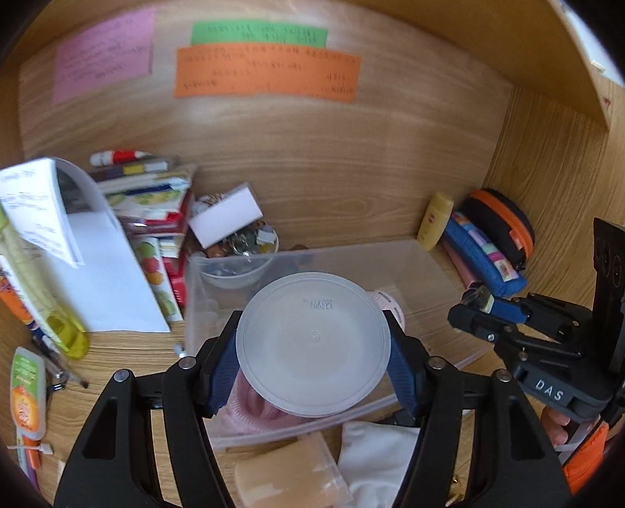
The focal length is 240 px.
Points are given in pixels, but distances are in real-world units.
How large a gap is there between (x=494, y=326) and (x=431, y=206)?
28.0 centimetres

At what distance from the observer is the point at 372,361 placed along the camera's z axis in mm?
89

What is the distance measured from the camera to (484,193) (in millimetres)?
341

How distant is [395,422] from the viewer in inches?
6.44

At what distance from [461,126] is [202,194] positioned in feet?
1.330

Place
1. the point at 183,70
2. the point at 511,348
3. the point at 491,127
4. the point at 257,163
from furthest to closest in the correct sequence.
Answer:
the point at 491,127 > the point at 257,163 > the point at 183,70 > the point at 511,348

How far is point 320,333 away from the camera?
95 millimetres

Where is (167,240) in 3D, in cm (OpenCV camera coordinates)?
(-12.8, -1.2, 18.7)

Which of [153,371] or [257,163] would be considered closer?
[153,371]

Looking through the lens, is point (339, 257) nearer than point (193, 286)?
No

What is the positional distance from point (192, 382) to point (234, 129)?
256 mm

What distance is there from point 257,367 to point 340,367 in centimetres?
3.2

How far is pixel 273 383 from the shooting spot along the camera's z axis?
82mm

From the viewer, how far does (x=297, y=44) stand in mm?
188

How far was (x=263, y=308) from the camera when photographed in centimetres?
9.7

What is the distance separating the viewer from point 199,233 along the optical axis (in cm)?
22.6

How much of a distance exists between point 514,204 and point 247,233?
41.4 cm

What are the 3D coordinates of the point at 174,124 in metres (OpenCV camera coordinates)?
(-0.153, -0.144, 0.209)

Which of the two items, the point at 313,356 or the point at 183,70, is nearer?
the point at 313,356

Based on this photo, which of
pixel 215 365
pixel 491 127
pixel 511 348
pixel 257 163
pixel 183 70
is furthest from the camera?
pixel 491 127

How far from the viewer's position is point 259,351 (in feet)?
0.286

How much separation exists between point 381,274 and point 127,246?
27.7 centimetres

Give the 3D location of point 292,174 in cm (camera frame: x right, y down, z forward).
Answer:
(-2.5, -10.0, 29.6)
